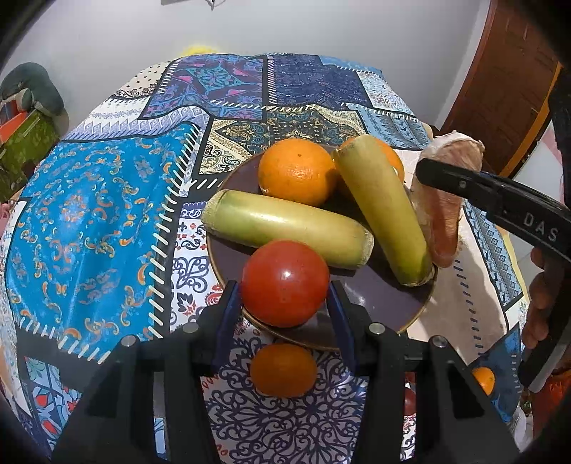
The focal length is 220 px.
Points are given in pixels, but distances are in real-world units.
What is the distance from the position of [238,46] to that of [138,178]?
1.113 meters

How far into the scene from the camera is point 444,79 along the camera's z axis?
1.171 m

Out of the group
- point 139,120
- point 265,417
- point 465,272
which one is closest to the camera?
point 265,417

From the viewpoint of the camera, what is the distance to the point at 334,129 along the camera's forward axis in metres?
0.288

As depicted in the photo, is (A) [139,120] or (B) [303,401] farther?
(A) [139,120]

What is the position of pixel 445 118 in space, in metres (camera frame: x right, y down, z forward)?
(1.525, -1.073, 1.485)

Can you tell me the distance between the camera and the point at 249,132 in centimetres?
25.7

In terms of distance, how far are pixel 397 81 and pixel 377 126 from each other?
4.710 feet

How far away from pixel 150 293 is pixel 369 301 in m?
0.158

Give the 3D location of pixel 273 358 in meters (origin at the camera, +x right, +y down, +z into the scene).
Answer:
(-0.007, 0.066, 0.099)

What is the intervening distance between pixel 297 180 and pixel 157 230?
11.4 centimetres

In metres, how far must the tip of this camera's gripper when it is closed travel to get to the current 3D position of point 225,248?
0.049

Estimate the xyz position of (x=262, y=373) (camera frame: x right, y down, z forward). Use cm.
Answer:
(-1.2, 7.4, 9.5)

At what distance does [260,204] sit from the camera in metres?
0.138

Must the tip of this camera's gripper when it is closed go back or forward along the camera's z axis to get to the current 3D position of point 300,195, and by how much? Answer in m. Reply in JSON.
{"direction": "forward", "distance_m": 0.022}

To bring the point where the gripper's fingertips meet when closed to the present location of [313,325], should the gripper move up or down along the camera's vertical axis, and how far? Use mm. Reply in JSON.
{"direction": "down", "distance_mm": 25}

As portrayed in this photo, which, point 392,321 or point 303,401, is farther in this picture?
point 392,321

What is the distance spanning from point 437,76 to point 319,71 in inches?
66.76

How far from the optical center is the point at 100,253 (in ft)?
0.430

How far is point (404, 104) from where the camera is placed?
14.74 inches

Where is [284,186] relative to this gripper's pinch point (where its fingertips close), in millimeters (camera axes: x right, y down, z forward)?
(-1, -65, 22)

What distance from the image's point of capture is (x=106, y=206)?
14.8 cm

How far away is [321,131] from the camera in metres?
0.281

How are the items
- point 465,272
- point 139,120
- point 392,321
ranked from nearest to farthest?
point 392,321 → point 465,272 → point 139,120

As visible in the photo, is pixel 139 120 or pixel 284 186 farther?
pixel 139 120

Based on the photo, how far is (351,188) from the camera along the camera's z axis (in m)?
0.135

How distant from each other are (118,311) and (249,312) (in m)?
0.106
